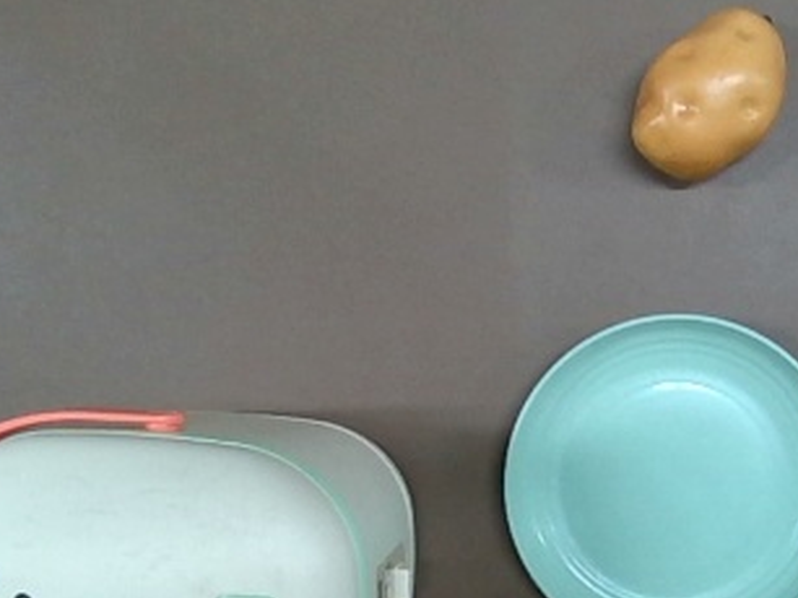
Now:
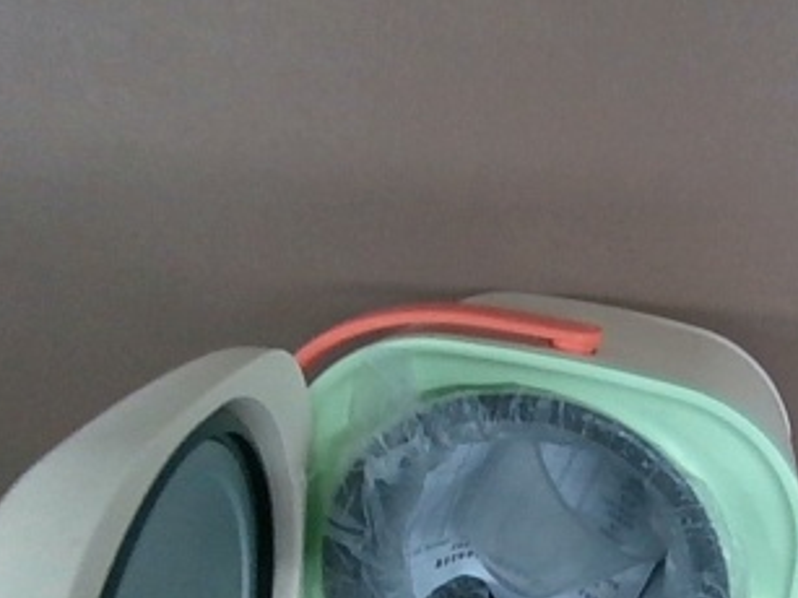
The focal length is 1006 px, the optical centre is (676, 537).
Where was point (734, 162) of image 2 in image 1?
[337, 294]
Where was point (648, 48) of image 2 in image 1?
[256, 218]
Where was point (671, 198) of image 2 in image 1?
[294, 327]
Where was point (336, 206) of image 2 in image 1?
[27, 367]
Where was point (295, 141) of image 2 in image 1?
out of view
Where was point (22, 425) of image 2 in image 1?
out of view
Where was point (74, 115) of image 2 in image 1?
out of view
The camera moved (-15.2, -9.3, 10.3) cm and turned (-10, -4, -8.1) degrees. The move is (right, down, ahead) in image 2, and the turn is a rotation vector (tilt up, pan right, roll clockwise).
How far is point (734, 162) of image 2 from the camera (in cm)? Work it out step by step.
In image 1: (337, 294)
Lens distortion: small
Without the rotation = (337, 294) rotated by (10, 4, 8.1) degrees = (446, 62)
Disparity in x = 446 - 734 = -288 px
Pixels from centre = 446 - 676 = -230 px
Depth = (focal length * move right - pixels from centre * move ahead) / disparity = (1006 * (-15.2) - (-230) * 10.3) / (-288) = (-15291.2 - (-2369)) / (-288) = -12922.2 / (-288) = 44.9 cm
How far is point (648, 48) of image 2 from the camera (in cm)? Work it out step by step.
In image 1: (256, 218)
Lens distortion: small
Without the rotation = (256, 218) rotated by (10, 4, 8.1) degrees = (371, -33)
Disparity in x = 371 - 648 = -277 px
Pixels from centre = 371 - 676 = -305 px
Depth = (focal length * move right - pixels from centre * move ahead) / disparity = (1006 * (-15.2) - (-305) * 10.3) / (-277) = (-15291.2 - (-3141.5)) / (-277) = -12149.7 / (-277) = 43.9 cm
